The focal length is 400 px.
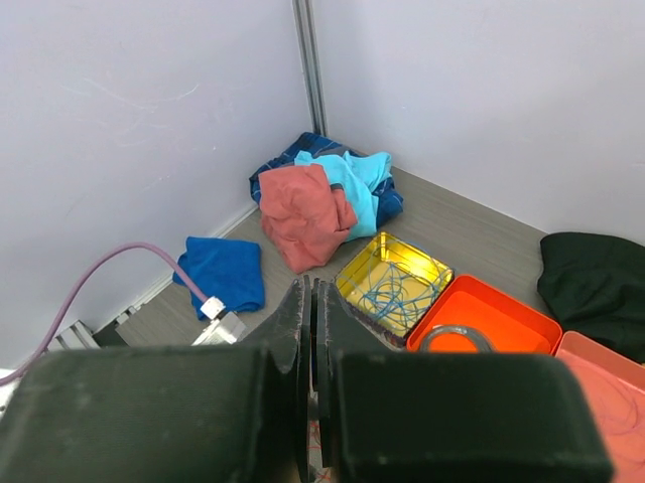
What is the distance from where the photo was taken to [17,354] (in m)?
0.730

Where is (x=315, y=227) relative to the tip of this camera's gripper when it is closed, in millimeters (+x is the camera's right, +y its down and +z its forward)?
(-12, -42, 586)

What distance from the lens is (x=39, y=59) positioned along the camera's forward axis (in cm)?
54.5

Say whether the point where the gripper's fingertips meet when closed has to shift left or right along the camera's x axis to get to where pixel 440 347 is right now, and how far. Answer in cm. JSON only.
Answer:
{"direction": "right", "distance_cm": 20.2}

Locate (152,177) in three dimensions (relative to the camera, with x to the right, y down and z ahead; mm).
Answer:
(-334, -124, 767)

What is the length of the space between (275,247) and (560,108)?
0.583 m

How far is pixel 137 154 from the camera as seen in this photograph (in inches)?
28.39

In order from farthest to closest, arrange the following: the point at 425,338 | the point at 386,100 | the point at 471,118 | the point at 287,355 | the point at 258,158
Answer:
the point at 258,158 → the point at 386,100 → the point at 471,118 → the point at 425,338 → the point at 287,355

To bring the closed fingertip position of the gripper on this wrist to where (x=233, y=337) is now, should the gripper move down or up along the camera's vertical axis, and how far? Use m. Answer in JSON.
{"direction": "down", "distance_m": 0.077}

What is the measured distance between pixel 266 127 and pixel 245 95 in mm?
105

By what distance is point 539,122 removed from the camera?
663 millimetres

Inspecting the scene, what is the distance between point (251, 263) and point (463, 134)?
498mm

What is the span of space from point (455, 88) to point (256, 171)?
484mm

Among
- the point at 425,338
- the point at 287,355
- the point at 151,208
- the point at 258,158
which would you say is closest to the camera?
the point at 287,355

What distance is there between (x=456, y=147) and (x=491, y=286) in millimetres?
293

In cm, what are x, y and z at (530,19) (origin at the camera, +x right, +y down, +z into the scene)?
(30.4, -32.7, 57.5)

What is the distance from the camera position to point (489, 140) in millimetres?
752

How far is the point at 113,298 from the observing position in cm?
83.3

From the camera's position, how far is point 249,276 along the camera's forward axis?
785 millimetres

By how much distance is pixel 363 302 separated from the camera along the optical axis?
0.743 meters

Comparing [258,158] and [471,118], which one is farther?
[258,158]

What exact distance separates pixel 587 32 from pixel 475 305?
449mm

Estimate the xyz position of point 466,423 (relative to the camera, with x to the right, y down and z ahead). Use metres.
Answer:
(0.011, 0.014, 0.031)

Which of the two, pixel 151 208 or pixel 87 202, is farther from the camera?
pixel 151 208

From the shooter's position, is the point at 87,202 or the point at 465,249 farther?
the point at 465,249

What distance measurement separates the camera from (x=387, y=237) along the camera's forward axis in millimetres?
785

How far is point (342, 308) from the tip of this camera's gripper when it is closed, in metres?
0.040
